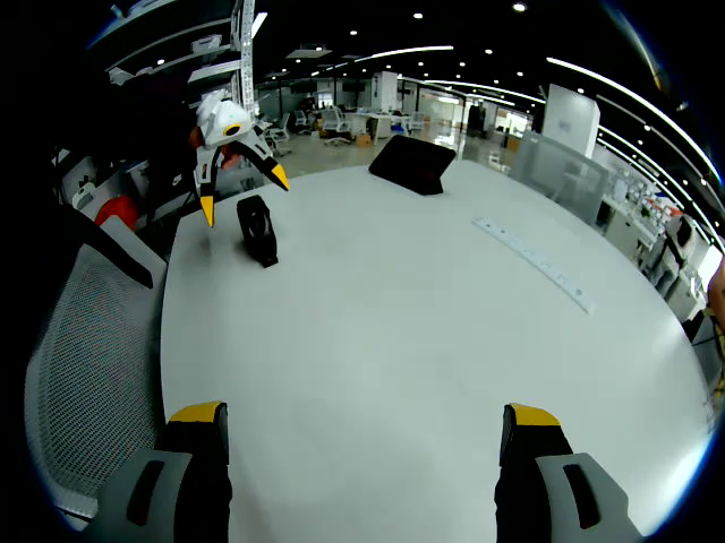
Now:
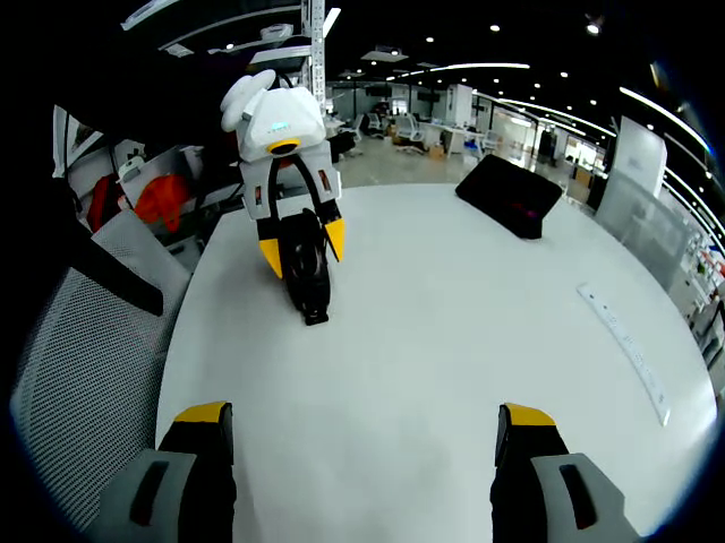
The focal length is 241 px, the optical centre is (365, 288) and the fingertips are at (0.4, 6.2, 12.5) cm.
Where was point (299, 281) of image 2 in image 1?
[255, 238]
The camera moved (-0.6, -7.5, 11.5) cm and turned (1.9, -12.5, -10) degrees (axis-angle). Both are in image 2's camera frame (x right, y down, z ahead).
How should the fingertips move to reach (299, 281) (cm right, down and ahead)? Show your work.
Match in image 1: (255, 238)
Lens distortion: too large to triangulate
Depth ≈ 23.3 cm
Right of the camera ≈ -6.5 cm
Down from the camera ≈ -0.8 cm
Offset = (right, down, depth) - fingertips = (-6.5, -0.8, 23.3) - (0.4, 6.2, 12.5) = (-6.9, -7.0, 10.8) cm
Between the fingers? no
